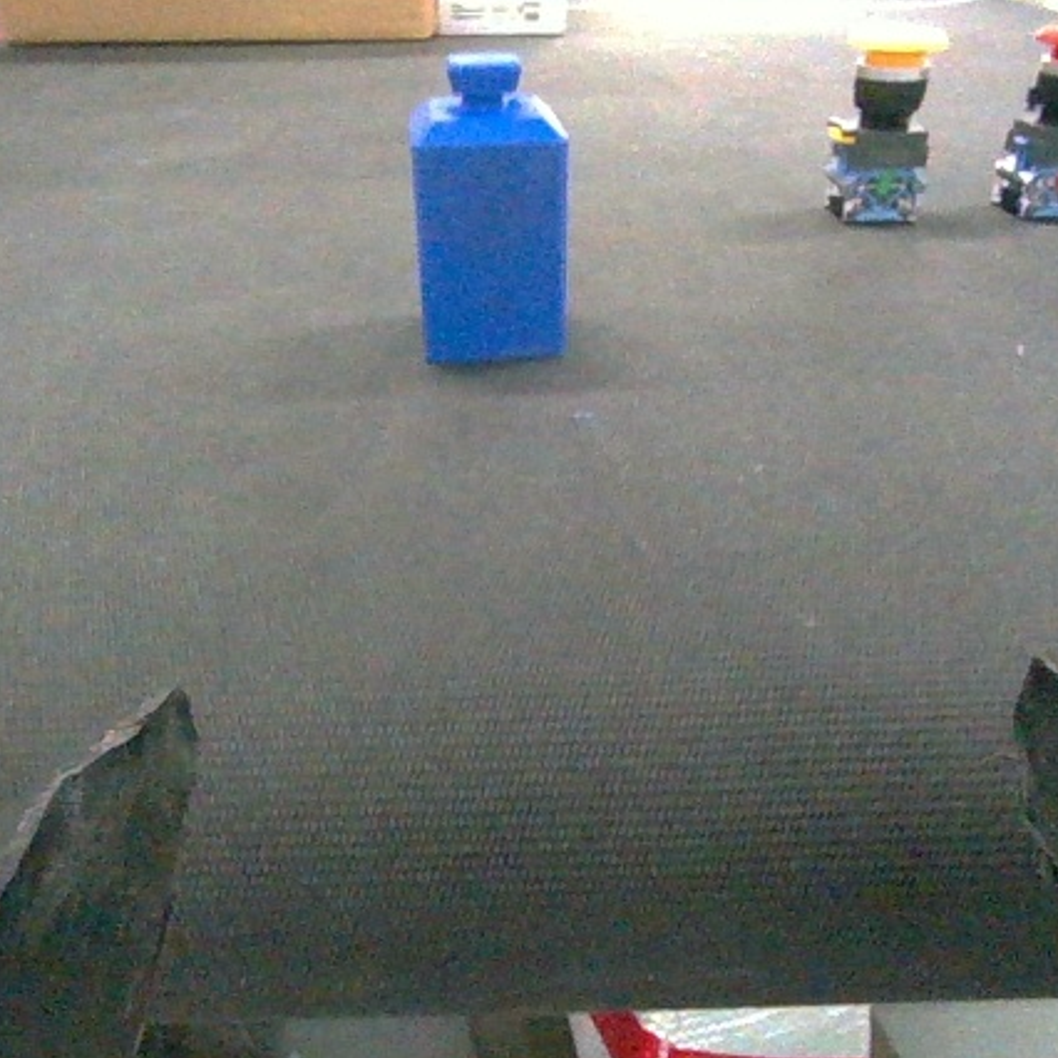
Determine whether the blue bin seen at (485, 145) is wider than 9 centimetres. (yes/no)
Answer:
no
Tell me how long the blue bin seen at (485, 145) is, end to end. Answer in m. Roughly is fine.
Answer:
0.09 metres
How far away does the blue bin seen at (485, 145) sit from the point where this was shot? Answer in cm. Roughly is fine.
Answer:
29 centimetres
